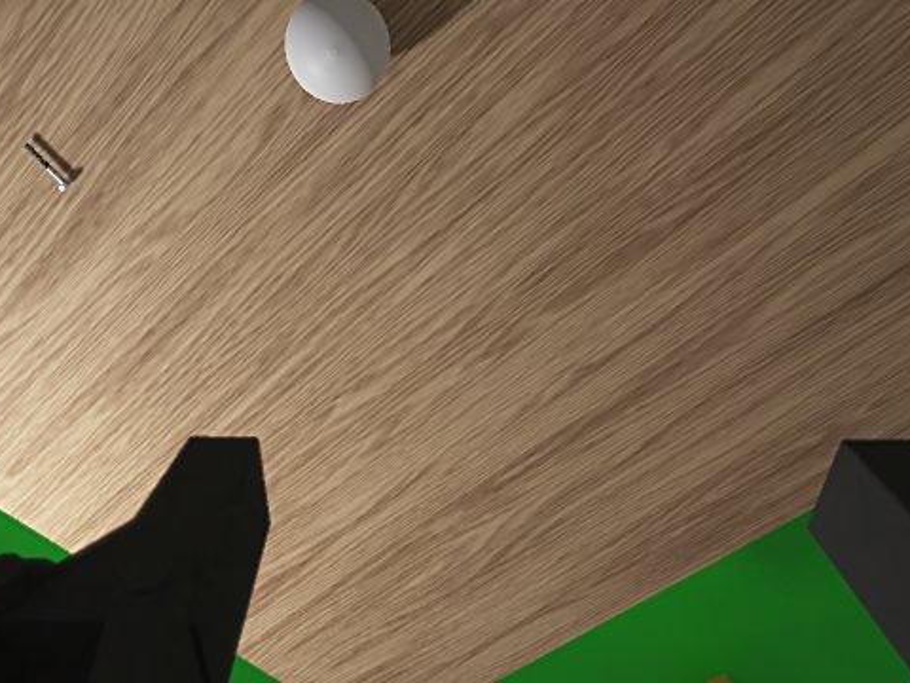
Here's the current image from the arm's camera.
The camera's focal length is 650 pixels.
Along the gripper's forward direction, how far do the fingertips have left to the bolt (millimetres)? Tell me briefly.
Close to 330mm.

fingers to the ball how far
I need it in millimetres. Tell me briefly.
291mm in a straight line.

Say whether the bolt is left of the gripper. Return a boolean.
True

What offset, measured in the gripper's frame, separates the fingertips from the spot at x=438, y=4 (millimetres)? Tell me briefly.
4mm to the left, 50mm up and 341mm forward.

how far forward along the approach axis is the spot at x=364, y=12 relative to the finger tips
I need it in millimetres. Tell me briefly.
Around 297mm to go.

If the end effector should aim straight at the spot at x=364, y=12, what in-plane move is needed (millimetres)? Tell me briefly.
Approximately 43mm to the left and 48mm up.

